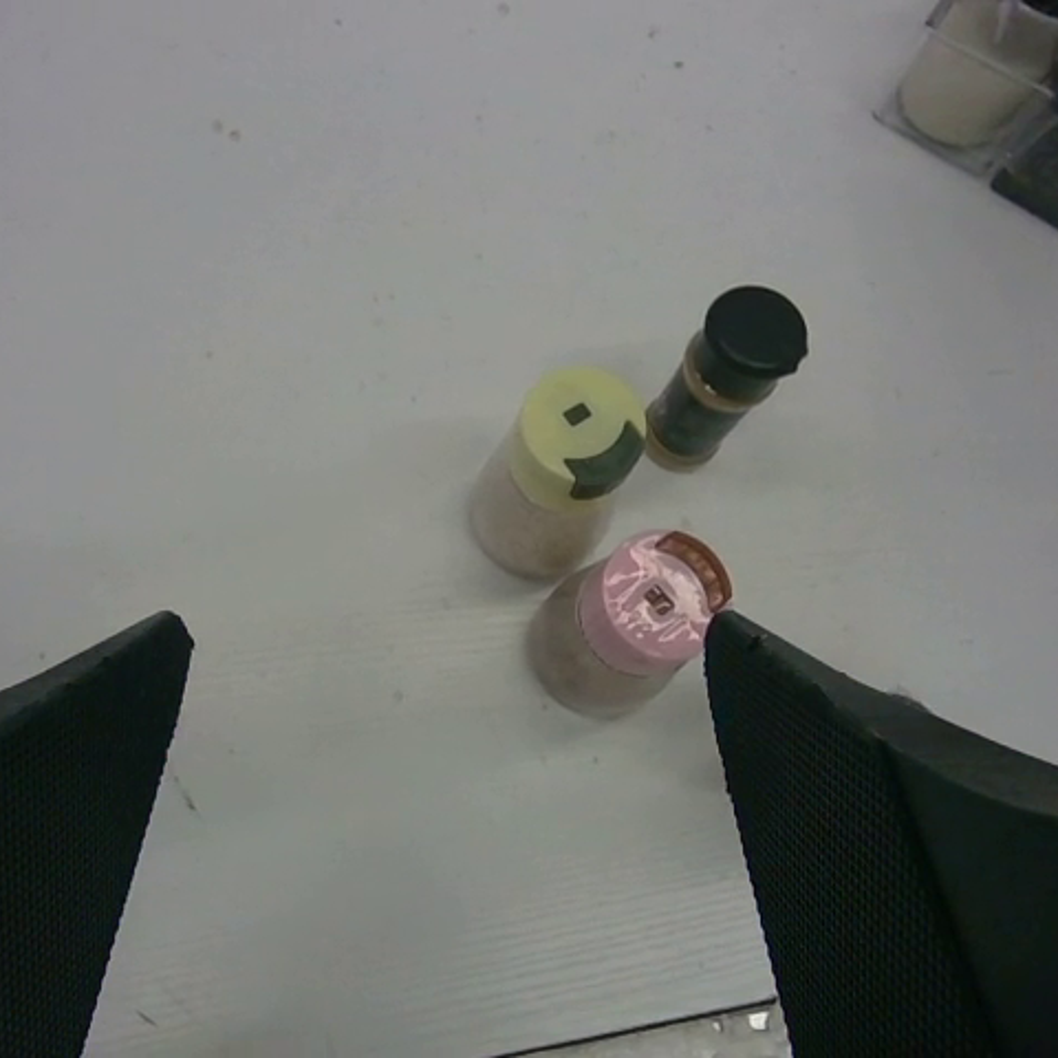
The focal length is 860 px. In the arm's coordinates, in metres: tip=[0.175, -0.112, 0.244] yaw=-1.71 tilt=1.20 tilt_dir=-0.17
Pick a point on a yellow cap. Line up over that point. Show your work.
Yellow cap: pixel (580, 435)
Going straight down, the gripper lands at: (414, 786)
Gap right in the picture ≈ 0.055 m
Gap up in the picture ≈ 0.113 m
Picture right, in the arm's axes = (cos(yaw), sin(yaw)) = (cos(-1.71), sin(-1.71)) = (-0.139, -0.990)
Picture up, in the arm's axes = (-sin(yaw), cos(yaw)) = (0.990, -0.139)
Move = gap right * picture right + gap up * picture up = 0.055 * (-0.139, -0.990) + 0.113 * (0.990, -0.139) = (0.104, -0.070) m
Goal = tip + move = (0.175, -0.112) + (0.104, -0.070) = (0.279, -0.182) m
Distance to move = sqrt(0.104^2 + (-0.070)^2) = 0.125 m
Lined up to begin with (within 0.02 m)? 0.125 >= 0.02, so no
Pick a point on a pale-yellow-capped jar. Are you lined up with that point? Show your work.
Pale-yellow-capped jar: pixel (541, 501)
Going straight down, the gripper lands at: (414, 786)
Gap right in the picture ≈ 0.044 m
Gap up in the picture ≈ 0.097 m
Picture right, in the arm's axes = (cos(yaw), sin(yaw)) = (cos(-1.71), sin(-1.71)) = (-0.139, -0.990)
Picture up, in the arm's axes = (-sin(yaw), cos(yaw)) = (0.990, -0.139)
Move = gap right * picture right + gap up * picture up = 0.044 * (-0.139, -0.990) + 0.097 * (0.990, -0.139) = (0.090, -0.057) m
Goal = tip + move = (0.175, -0.112) + (0.090, -0.057) = (0.265, -0.169) m
Distance to move = sqrt(0.090^2 + (-0.057)^2) = 0.107 m
Lined up (within 0.02 m)? 0.107 >= 0.02, so no
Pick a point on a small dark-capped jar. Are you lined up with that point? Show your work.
Small dark-capped jar: pixel (750, 342)
Going straight down, the gripper lands at: (414, 786)
Gap right in the picture ≈ 0.124 m
Gap up in the picture ≈ 0.156 m
Picture right, in the arm's axes = (cos(yaw), sin(yaw)) = (cos(-1.71), sin(-1.71)) = (-0.139, -0.990)
Picture up, in the arm's axes = (-sin(yaw), cos(yaw)) = (0.990, -0.139)
Move = gap right * picture right + gap up * picture up = 0.124 * (-0.139, -0.990) + 0.156 * (0.990, -0.139) = (0.137, -0.144) m
Goal = tip + move = (0.175, -0.112) + (0.137, -0.144) = (0.312, -0.256) m
Distance to move = sqrt(0.137^2 + (-0.144)^2) = 0.199 m
Lined up (within 0.02 m)? 0.199 >= 0.02, so no
